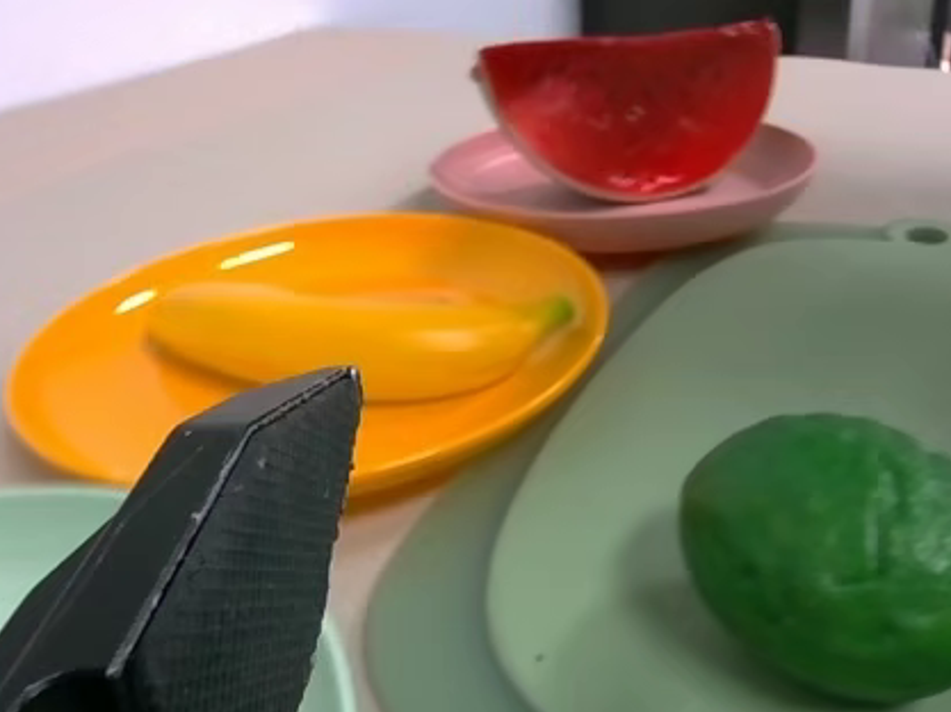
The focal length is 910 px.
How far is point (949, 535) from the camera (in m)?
0.16
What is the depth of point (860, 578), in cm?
15.9
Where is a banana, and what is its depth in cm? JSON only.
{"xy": [416, 350], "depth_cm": 28.6}
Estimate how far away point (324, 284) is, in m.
0.36
